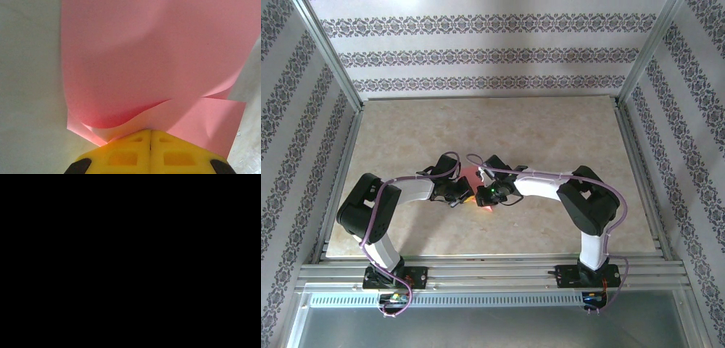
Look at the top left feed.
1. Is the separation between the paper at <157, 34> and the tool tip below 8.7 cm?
yes
